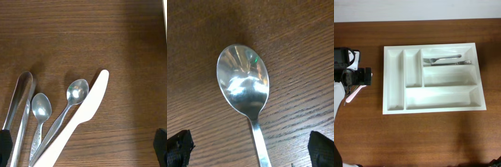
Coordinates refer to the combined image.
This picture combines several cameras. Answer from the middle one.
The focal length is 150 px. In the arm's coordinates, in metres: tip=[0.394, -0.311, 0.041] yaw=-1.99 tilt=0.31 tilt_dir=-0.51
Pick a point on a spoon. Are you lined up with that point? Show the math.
Spoon: pixel (242, 79)
Where the gripper would land: (247, 114)
Gap right in the image ≈ -0.005 m
Gap up in the image ≈ 0.033 m
Image right, in the arm's axes = (cos(yaw), sin(yaw)) = (cos(-1.99), sin(-1.99)) = (-0.407, -0.913)
Image up, in the arm's axes = (-sin(yaw), cos(yaw)) = (0.913, -0.407)
Move = gap right · image right + gap up · image up = -0.005 · (-0.407, -0.913) + 0.033 · (0.913, -0.407) = (0.032, -0.009) m
Target = tip + move = (0.394, -0.311) + (0.032, -0.009) = (0.426, -0.320) m
Distance to move = √(0.032² + (-0.009)²) = 0.033 m
Lined up (within 0.02 m)? 0.033 ≥ 0.02, so no
